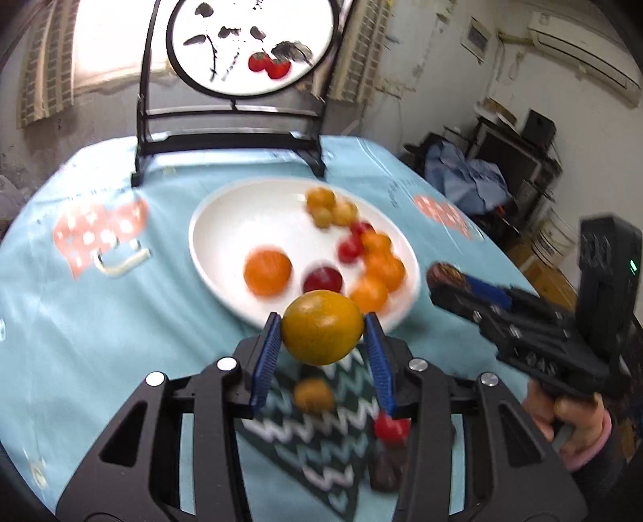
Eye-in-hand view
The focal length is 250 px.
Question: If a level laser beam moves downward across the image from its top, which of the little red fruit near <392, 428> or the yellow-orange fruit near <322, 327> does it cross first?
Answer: the yellow-orange fruit

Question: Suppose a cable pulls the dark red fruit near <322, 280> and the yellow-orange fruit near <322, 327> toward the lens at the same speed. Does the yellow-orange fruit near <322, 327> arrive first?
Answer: yes

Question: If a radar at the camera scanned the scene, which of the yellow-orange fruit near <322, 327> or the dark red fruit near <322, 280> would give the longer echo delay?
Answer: the dark red fruit

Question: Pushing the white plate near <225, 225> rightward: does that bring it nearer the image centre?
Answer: yes

